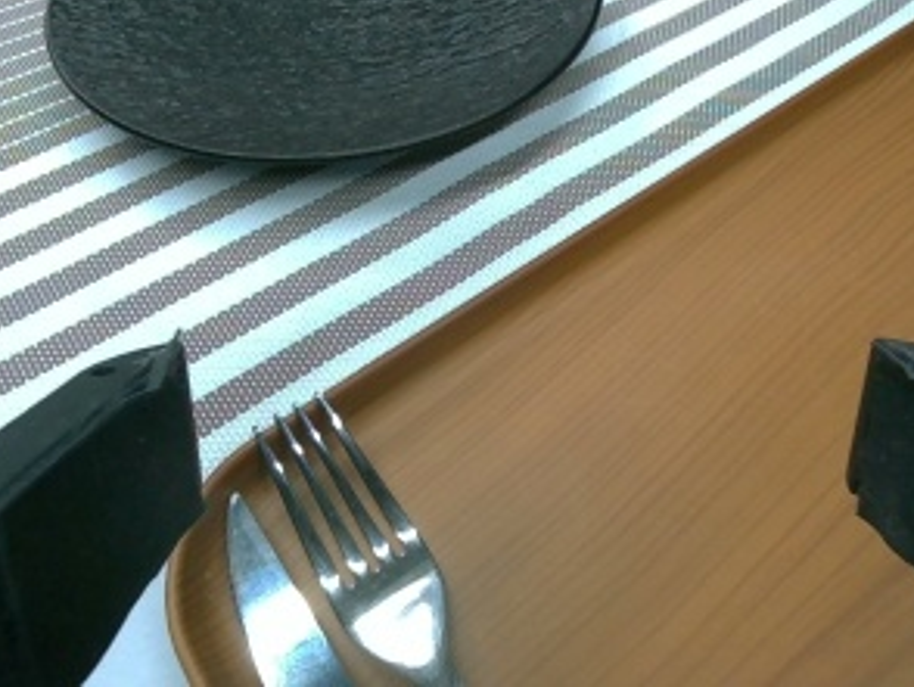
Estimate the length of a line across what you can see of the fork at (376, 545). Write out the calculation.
Real size ≈ 2.4 cm
Opposite edges: (317, 577), (413, 526)
Size in the image = √((413 - 317)² + (577 - 526)²) = 109 px
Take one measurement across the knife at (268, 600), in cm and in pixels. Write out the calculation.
Real size ≈ 1.2 cm
Opposite edges: (241, 615), (293, 587)
Size in the image = √((293 - 241)² + (615 - 587)²) = 59 px
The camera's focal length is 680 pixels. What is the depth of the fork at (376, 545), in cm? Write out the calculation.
Distance = focal length · real size / size in the image = 680 · 2.4 / 109 = 15.0 cm
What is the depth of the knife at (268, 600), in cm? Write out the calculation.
Distance = focal length · real size / size in the image = 680 · 1.2 / 59 = 13.8 cm
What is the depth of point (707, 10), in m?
0.29
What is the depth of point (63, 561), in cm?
6.4
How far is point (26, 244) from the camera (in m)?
0.21
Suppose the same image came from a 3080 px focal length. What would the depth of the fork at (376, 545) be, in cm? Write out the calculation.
Distance = focal length · real size / size in the image = 3080 · 2.4 / 109 = 67.8 cm
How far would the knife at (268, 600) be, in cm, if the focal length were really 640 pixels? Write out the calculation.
Distance = focal length · real size / size in the image = 640 · 1.2 / 59 = 13.0 cm
